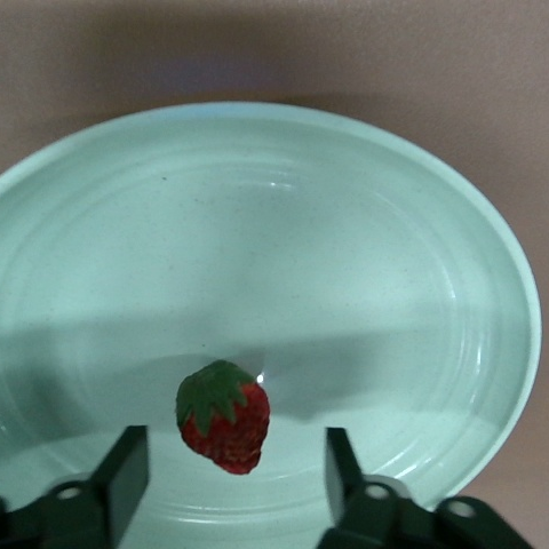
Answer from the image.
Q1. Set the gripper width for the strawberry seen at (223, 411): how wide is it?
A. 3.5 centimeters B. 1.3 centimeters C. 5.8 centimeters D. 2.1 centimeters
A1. A

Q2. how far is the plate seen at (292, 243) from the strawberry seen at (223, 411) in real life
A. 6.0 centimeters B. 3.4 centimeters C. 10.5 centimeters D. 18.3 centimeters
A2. A

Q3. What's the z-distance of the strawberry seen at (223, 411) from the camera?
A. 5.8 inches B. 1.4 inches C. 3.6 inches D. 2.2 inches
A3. A

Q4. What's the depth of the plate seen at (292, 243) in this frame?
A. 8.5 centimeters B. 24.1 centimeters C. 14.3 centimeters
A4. C

